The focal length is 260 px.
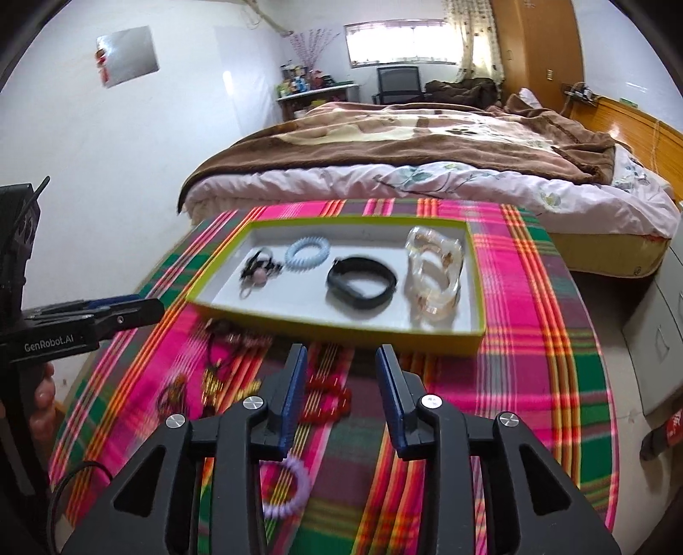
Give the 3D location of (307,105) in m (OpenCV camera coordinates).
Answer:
(-0.320, -1.831, 2.192)

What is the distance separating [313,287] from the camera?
267 millimetres

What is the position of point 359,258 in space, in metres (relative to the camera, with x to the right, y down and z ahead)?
(0.020, -0.028, 0.259)

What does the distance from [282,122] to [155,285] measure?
254.6cm

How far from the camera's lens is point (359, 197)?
0.63 m

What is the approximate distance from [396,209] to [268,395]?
33.1cm

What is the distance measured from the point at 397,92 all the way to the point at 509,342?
2.71 m

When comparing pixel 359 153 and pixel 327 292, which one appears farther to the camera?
pixel 359 153

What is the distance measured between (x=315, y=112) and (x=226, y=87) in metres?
0.82

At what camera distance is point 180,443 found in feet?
0.18

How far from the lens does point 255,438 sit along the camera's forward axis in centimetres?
6.5

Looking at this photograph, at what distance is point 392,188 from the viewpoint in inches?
23.29

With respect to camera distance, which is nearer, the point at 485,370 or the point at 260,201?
the point at 485,370

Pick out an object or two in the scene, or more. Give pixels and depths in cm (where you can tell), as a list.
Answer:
- plaid-covered table (546, 349): 16.7 cm
- lilac coil band (287, 487)
- green-rimmed white tray (223, 311): 22.3 cm
- black wristband (362, 281): 26.0 cm
- red beaded bracelet (326, 399)
- bed (427, 162): 62.4 cm

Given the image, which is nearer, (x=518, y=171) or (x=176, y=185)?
(x=518, y=171)

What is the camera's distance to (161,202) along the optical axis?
121.7 cm

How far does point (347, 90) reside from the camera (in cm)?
199.8

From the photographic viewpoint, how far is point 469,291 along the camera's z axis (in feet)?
0.73
